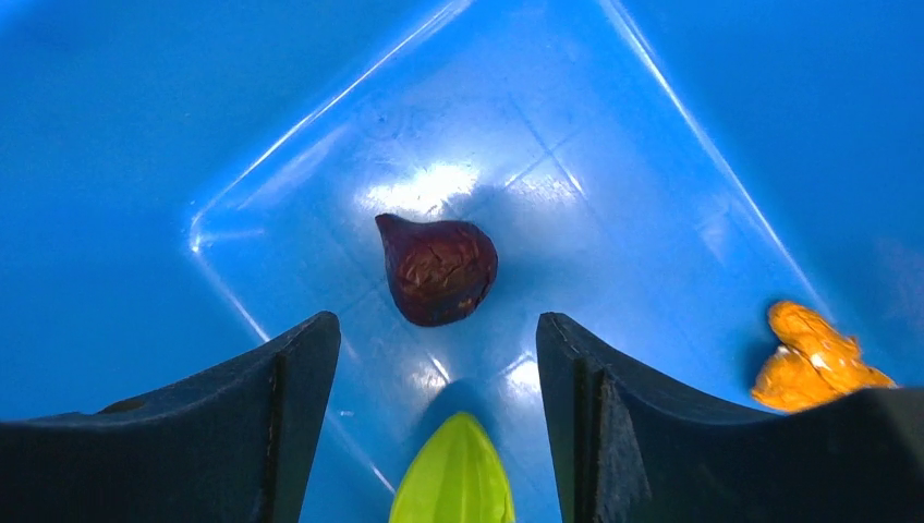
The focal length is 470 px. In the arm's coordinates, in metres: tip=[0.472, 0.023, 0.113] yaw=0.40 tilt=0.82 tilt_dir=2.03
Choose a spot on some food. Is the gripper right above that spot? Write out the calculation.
Food: pixel (440, 255)
Spot straight below the gripper: (446, 301)
Error right in the picture ≈ -0.002 m
Error up in the picture ≈ 0.019 m
Picture right, in the arm's axes = (cos(yaw), sin(yaw)) = (cos(0.40), sin(0.40)) = (0.921, 0.389)
Picture up, in the arm's axes = (-sin(yaw), cos(yaw)) = (-0.389, 0.921)
Move = error right × picture right + error up × picture up = -0.002 × (0.921, 0.389) + 0.019 × (-0.389, 0.921) = (-0.009, 0.017) m
New position = tip + move = (0.472, 0.023) + (-0.009, 0.017) = (0.463, 0.040) m
Distance to move = √((-0.009)² + 0.017²) = 0.019 m
Lined up (within 0.02 m)? 0.019 < 0.02, so yes
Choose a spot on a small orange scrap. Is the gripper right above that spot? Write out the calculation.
Small orange scrap: pixel (813, 373)
Spot straight below the gripper: (446, 301)
Error right in the picture ≈ 0.170 m
Error up in the picture ≈ -0.037 m
Picture right, in the arm's axes = (cos(yaw), sin(yaw)) = (cos(0.40), sin(0.40)) = (0.921, 0.389)
Picture up, in the arm's axes = (-sin(yaw), cos(yaw)) = (-0.389, 0.921)
Move = error right × picture right + error up × picture up = 0.170 × (0.921, 0.389) + (-0.037) × (-0.389, 0.921) = (0.171, 0.032) m
New position = tip + move = (0.472, 0.023) + (0.171, 0.032) = (0.643, 0.055) m
Distance to move = √(0.171² + 0.032²) = 0.174 m
Lined up (within 0.02 m)? 0.174 ≥ 0.02, so no
